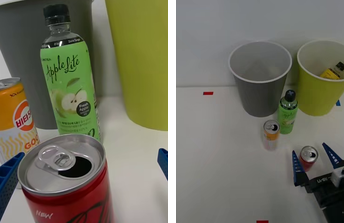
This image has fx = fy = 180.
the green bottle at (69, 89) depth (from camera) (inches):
8.8
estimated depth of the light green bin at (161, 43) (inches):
9.0
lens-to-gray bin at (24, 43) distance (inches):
11.0
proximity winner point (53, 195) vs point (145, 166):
point (53, 195)
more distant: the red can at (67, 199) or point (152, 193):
point (152, 193)
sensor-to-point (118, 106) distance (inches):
16.4
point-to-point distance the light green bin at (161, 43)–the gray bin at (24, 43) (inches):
8.0
